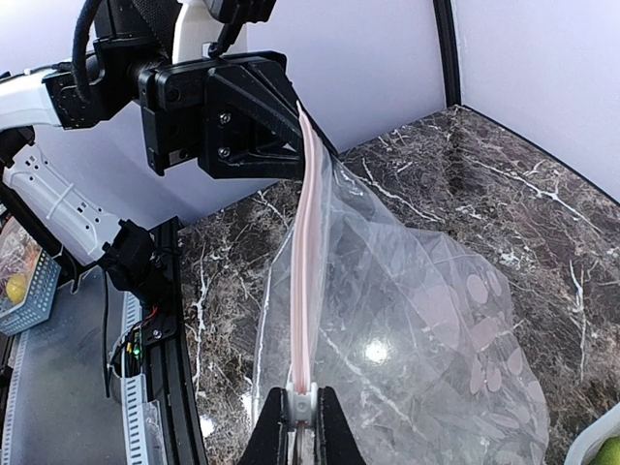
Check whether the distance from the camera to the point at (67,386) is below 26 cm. no
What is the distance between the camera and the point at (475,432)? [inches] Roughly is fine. Estimated at 10 in.
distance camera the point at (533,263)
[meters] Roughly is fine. Approximately 0.37 m.
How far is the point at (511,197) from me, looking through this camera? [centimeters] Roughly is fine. The depth is 45 cm.
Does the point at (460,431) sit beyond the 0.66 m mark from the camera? no
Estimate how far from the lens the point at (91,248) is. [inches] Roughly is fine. The depth is 16 in.
